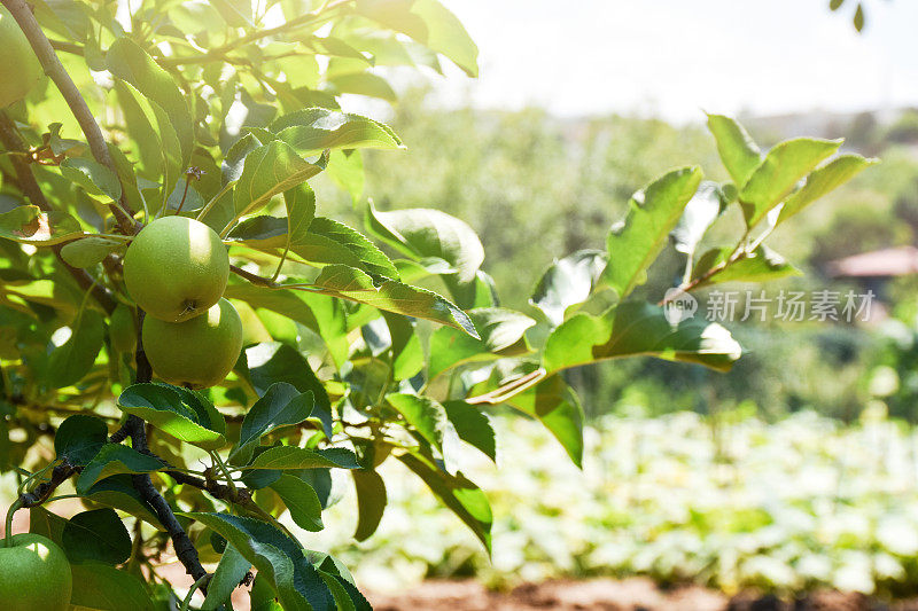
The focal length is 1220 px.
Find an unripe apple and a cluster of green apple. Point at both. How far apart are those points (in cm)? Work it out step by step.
Unripe apple: pixel (176, 268), depth ≈ 61.8 cm
Cluster of green apple: pixel (184, 300), depth ≈ 63.2 cm
Offset across the image ≈ 1.6 cm
Depth offset = 63.2 - 61.8 = 1.4 cm
Total distance = √(offset across the image² + depth offset²) = √(1.6² + 1.4²) = 2.1 cm
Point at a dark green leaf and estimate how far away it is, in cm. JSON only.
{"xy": [153, 86], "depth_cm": 70.3}
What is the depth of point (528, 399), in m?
0.877
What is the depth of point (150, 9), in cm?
83.3
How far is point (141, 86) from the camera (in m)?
0.702
